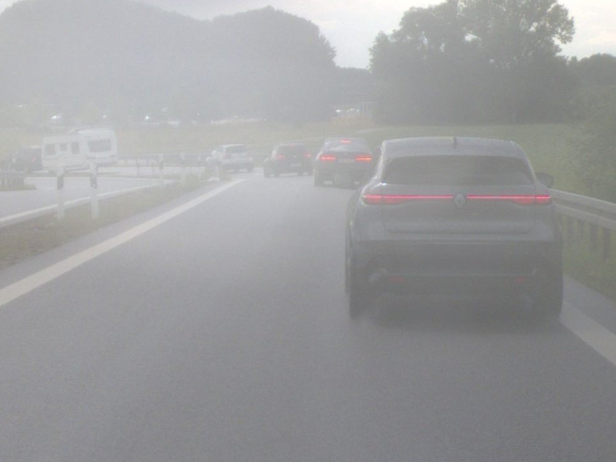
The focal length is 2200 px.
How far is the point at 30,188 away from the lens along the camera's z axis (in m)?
40.2

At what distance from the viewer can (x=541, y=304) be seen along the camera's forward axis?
16.9 metres

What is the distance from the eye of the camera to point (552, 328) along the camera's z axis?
16781mm

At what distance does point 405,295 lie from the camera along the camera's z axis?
662 inches

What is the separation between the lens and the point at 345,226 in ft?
55.6

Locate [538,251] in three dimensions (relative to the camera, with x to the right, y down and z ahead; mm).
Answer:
(1769, 154, 16800)

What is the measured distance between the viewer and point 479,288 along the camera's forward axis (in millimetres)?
16831

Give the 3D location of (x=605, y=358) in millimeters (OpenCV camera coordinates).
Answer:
(2007, 857, 14819)

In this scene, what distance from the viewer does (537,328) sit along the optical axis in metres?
16.8

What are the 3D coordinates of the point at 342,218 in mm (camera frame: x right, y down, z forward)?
(265, -90, 16678)

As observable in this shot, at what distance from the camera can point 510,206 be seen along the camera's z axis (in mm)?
16832

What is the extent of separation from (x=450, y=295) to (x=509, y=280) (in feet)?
1.53

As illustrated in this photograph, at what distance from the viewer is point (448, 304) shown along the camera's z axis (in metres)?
16.8

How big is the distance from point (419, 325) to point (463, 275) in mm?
508
